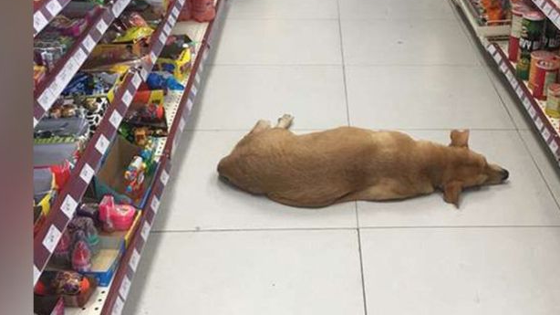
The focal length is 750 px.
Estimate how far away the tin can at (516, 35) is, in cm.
371.1
